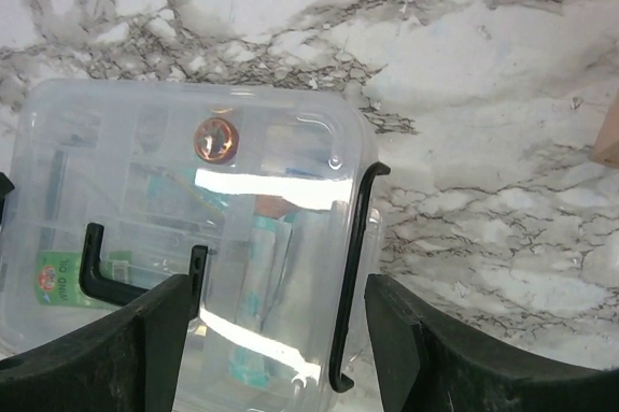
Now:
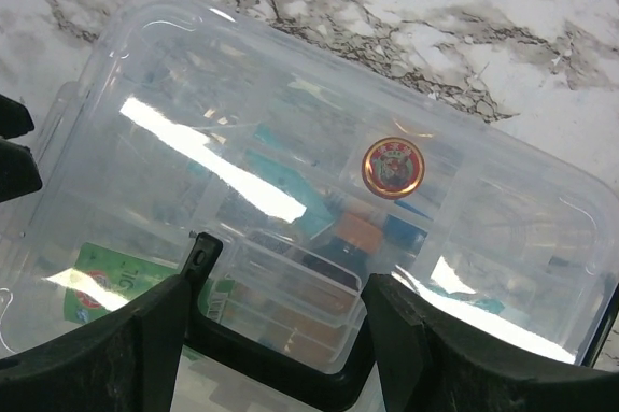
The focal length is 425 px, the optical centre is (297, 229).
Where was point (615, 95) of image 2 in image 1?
[465, 12]
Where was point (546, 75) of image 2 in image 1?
[399, 24]
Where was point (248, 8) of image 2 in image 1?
[166, 78]
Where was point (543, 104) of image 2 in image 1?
[405, 48]
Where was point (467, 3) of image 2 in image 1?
[317, 0]
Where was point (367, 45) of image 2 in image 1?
[253, 66]
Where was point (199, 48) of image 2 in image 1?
[69, 118]
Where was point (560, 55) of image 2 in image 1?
[405, 3]
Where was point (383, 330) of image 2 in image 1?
on the gripper
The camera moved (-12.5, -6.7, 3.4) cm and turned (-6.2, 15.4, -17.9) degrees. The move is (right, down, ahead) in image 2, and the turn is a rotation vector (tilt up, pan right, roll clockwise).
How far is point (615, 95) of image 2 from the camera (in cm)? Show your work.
Same point in image 1: (465, 12)
Lens distortion: small
With the camera's turn undone = (465, 12) rotated by (6.2, -15.4, 17.9) degrees = (412, 18)
Parallax in x = 412 − 615 = -203 px
Pixels from centre = 412 − 297 = 115 px
Depth = (focal length × move right − pixels from centre × move ahead) ÷ parallax = (425 × (-12.5) − 115 × 3.4) ÷ (-203) = (-5312.5 − 391) ÷ (-203) = -5703.5 ÷ (-203) = 28.1 cm
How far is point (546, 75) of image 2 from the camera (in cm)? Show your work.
Same point in image 1: (399, 24)
Lens distortion: small
With the camera's turn undone = (399, 24) rotated by (6.2, -15.4, 17.9) degrees = (352, 1)
Parallax in x = 352 − 546 = -194 px
Pixels from centre = 352 − 297 = 55 px
Depth = (focal length × move right − pixels from centre × move ahead) ÷ parallax = (425 × (-12.5) − 55 × 3.4) ÷ (-194) = (-5312.5 − 187) ÷ (-194) = -5499.5 ÷ (-194) = 28.3 cm
